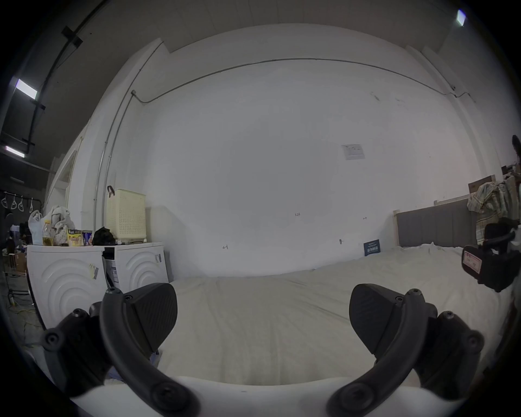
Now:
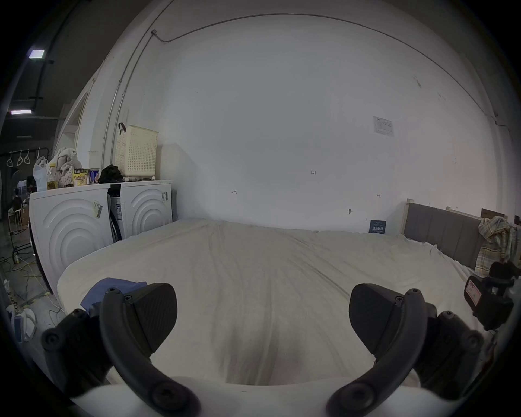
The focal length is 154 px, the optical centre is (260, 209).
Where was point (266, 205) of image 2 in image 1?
[258, 255]
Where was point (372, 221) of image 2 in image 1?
[365, 244]
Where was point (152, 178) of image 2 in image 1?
[144, 241]
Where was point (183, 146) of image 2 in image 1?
[170, 207]
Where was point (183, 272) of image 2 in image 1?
[186, 330]
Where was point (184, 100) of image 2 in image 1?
[167, 162]
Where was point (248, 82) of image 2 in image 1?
[222, 139]
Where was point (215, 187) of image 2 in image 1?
[206, 245]
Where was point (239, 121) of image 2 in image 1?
[220, 178]
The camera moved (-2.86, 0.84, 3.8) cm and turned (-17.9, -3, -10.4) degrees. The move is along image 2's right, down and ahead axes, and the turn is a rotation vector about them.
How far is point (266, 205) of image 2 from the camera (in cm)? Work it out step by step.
Same point in image 1: (258, 255)
Lens distortion: small
Corrected for the turn = (258, 255) rotated by (17.9, 3, 10.4) degrees = (262, 205)
Parallax in x = 262 − 266 = -4 px, too small to triangulate
Depth ≈ 125.8 cm
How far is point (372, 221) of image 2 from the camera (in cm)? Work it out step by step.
Same point in image 1: (365, 244)
Lens distortion: too large to triangulate
Depth ≈ 111.7 cm
